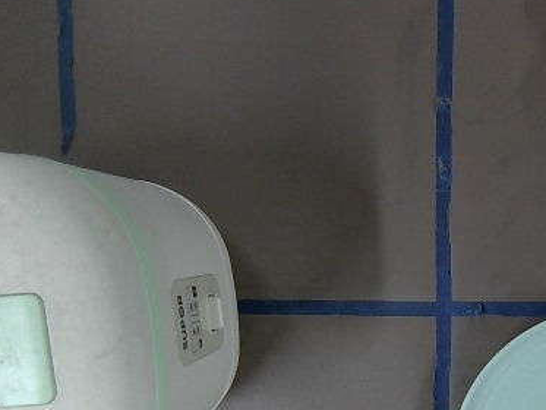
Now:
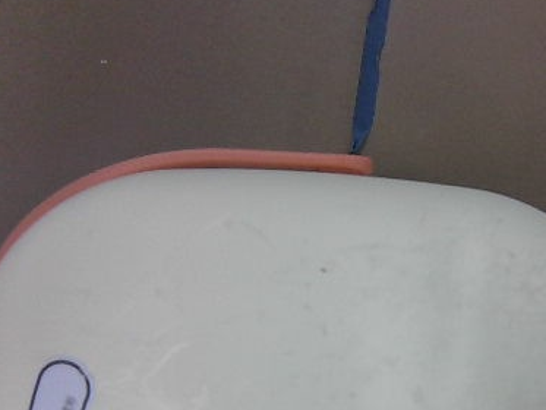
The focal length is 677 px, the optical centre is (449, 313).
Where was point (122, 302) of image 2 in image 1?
out of view
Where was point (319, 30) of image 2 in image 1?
[24, 55]
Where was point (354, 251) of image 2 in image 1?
out of view
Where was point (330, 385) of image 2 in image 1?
out of view
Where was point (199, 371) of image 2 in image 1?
out of view
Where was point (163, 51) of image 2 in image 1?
out of view
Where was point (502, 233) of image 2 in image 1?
out of view
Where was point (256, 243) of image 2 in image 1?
out of view
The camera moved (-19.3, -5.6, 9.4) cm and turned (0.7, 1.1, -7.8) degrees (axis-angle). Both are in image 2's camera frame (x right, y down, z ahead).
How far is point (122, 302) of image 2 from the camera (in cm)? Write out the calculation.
Same point in image 1: out of view, so can't triangulate
Depth by eye ≈ 16.4 cm
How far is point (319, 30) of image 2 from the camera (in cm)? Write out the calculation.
Same point in image 1: (24, 55)
Lens distortion: small
With the camera's turn undone = (24, 55) rotated by (-0.7, -1.1, 7.8) degrees = (47, 5)
Disparity in x = 47 - 319 = -272 px
Pixels from centre = 47 - 449 = -402 px
Depth = (focal length * move right - pixels from centre * move ahead) / disparity = (677 * (-19.3) - (-402) * 9.4) / (-272) = (-13066.1 - (-3778.8)) / (-272) = -9287.3 / (-272) = 34.1 cm
